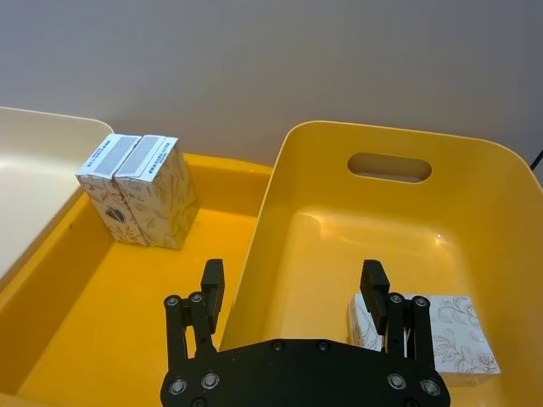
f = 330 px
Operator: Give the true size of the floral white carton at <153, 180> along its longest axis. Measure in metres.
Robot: 0.111 m
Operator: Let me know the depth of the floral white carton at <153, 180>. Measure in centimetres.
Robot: 27.4 cm
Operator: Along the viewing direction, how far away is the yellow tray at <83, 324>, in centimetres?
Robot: 29.3 cm
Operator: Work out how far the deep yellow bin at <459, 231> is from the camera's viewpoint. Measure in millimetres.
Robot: 344 mm
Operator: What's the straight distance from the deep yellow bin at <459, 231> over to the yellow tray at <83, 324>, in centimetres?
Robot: 37.3 cm
